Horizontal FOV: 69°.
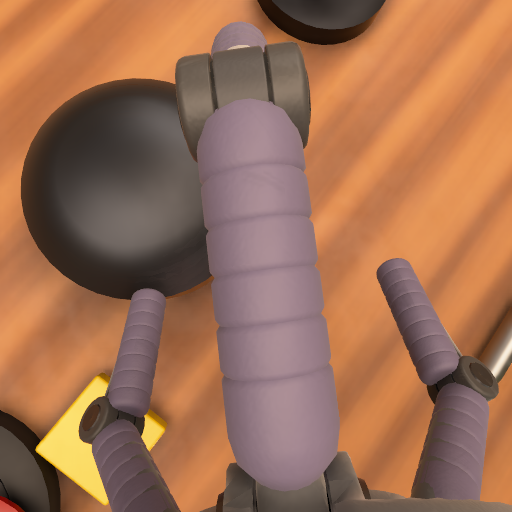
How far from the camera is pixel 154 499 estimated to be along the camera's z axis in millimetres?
89

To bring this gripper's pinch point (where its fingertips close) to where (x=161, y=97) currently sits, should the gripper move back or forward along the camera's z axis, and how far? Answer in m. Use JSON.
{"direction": "forward", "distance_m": 0.037}

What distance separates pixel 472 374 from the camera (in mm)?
111

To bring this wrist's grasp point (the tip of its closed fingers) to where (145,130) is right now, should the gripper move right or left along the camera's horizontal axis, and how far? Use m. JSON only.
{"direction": "left", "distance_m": 0.051}

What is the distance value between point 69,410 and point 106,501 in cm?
5.3

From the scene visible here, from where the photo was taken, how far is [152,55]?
0.24 metres

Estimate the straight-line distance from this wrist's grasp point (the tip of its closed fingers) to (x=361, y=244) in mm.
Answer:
132

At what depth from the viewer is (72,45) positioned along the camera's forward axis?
238 millimetres

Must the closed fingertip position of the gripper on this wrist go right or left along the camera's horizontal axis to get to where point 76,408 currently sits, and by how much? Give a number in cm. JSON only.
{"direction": "left", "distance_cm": 10.1}

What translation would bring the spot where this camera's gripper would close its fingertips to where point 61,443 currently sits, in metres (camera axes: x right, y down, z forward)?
(-0.108, 0.111, 0.068)

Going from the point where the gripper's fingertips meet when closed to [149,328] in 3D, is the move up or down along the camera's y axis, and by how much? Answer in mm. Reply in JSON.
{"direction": "down", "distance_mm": 37}

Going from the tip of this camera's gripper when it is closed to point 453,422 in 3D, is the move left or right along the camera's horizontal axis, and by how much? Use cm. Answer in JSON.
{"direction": "right", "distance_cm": 5.0}

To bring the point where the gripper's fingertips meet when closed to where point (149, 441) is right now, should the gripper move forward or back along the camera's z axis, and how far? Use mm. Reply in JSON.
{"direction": "forward", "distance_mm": 73}

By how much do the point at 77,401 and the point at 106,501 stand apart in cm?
5.5

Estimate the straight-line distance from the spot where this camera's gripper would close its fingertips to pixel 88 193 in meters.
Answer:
0.08

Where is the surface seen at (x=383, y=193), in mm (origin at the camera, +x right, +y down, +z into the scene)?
(87, -43, 252)

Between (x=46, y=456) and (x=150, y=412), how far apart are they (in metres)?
0.06

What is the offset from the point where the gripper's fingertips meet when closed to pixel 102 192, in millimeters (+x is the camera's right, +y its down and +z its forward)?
(-68, -17, 25)

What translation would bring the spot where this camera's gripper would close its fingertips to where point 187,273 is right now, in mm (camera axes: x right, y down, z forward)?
(-34, 18, 37)

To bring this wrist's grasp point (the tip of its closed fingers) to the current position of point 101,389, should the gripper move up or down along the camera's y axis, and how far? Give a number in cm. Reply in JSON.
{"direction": "down", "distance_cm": 8.4}
